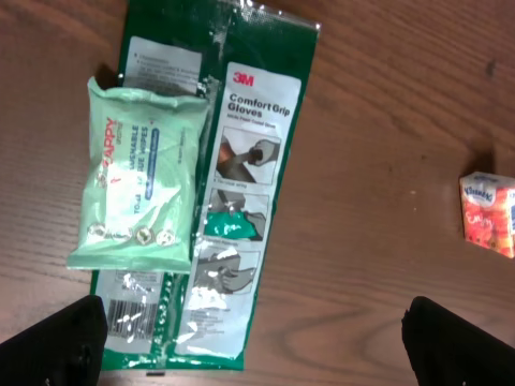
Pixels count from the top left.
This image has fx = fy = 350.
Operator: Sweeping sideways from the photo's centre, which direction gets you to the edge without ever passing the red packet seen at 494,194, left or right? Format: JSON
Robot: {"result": "left"}
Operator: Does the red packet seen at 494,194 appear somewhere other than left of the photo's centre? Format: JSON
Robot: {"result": "yes"}
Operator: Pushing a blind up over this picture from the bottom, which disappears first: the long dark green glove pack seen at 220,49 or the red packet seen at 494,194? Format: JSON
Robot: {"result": "the red packet"}
